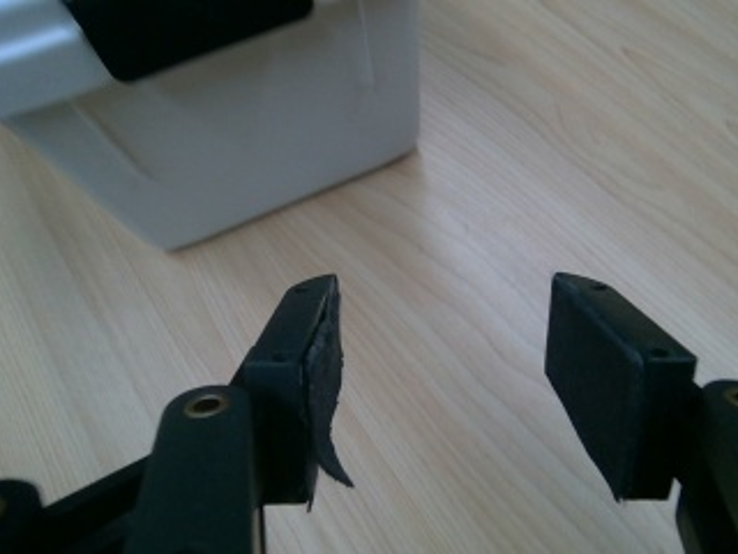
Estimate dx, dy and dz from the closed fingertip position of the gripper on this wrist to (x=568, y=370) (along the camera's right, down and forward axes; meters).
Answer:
(0.021, 0.011, -0.021)

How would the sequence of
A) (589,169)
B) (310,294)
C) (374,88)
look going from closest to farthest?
(310,294) < (374,88) < (589,169)

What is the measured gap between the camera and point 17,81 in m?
0.157

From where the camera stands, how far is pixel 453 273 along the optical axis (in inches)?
9.72

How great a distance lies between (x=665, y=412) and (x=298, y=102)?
18.7 centimetres

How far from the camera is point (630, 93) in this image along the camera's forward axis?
278mm

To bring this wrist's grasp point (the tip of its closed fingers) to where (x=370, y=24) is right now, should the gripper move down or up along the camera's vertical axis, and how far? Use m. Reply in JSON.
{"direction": "up", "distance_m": 0.105}

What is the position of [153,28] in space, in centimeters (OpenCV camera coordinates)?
(-6.5, -7.5, 15.5)

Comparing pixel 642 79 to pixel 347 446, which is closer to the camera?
pixel 347 446

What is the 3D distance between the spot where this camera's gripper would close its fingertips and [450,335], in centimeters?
12.6

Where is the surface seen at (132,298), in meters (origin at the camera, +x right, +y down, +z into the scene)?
(-0.121, 0.011, 0.266)

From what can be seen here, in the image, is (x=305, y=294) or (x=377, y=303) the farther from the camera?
(x=377, y=303)

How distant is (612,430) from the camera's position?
75 mm

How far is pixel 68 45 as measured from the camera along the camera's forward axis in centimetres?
15.3

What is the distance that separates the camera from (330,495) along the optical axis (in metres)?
0.213

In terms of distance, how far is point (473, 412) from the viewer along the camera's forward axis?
21.8 cm

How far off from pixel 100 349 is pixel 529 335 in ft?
0.686

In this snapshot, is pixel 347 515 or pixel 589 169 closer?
pixel 347 515

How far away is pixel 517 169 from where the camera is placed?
0.876 feet

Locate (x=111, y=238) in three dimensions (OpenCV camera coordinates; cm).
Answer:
(-14.0, -2.1, 28.4)

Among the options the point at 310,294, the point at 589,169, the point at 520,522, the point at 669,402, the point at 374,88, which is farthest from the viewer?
the point at 589,169

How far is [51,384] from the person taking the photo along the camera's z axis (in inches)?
9.94

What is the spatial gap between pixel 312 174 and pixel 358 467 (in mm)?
142

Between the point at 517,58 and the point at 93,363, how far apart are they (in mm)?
290

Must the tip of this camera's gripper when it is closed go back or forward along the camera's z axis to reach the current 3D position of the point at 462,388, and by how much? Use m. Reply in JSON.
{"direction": "forward", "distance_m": 0.111}

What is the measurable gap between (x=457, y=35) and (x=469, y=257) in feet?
0.518

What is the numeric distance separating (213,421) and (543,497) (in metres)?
0.177
